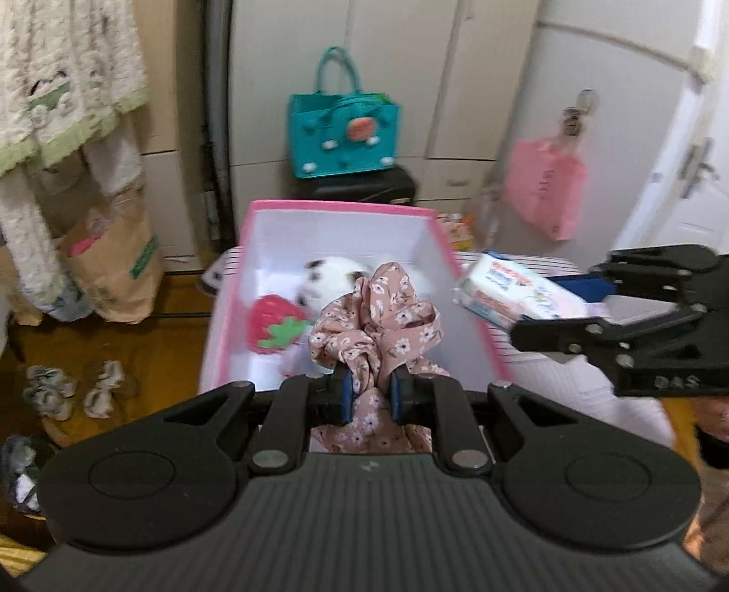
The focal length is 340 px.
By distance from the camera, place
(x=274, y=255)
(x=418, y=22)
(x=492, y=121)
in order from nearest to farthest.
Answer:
1. (x=274, y=255)
2. (x=418, y=22)
3. (x=492, y=121)

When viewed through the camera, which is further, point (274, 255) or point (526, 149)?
point (526, 149)

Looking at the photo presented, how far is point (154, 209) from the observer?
1039 mm

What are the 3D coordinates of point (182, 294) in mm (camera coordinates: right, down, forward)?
(-715, 51, 1176)

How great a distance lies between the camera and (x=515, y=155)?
3.525ft

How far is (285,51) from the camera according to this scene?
29.83 inches

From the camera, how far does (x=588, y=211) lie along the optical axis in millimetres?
893

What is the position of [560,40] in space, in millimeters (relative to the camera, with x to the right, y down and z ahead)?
(682, -852, 832)

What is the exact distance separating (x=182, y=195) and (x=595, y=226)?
1.373 meters

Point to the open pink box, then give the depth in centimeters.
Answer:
[339,211], 36.9 centimeters

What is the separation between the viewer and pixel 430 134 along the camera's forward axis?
111.7cm

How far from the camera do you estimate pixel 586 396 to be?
348mm

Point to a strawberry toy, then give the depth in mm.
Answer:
[273,330], 316 mm

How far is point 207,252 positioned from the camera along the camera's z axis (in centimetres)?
128.3

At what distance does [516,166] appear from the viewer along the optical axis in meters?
1.081

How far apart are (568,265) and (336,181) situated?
2.054ft

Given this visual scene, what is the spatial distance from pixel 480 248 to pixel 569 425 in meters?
1.394

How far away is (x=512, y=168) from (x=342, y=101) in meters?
0.679
